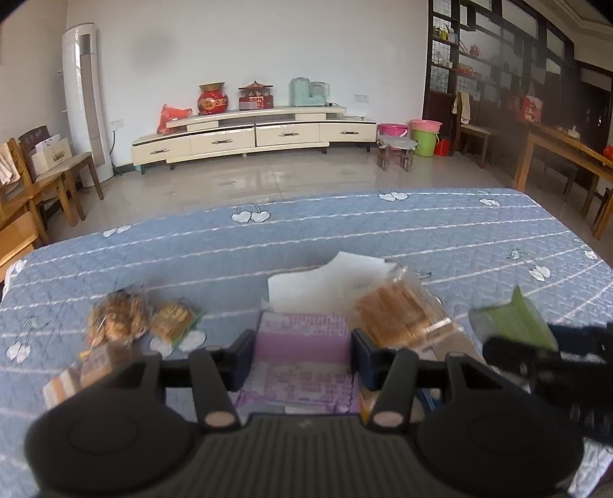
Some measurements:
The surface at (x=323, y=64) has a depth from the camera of 2.2 meters.
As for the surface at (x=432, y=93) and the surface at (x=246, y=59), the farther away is the surface at (x=432, y=93).
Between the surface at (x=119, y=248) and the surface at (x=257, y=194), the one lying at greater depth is the surface at (x=257, y=194).
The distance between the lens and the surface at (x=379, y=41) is 2.2 meters.
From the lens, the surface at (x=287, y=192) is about 1.8 meters away.
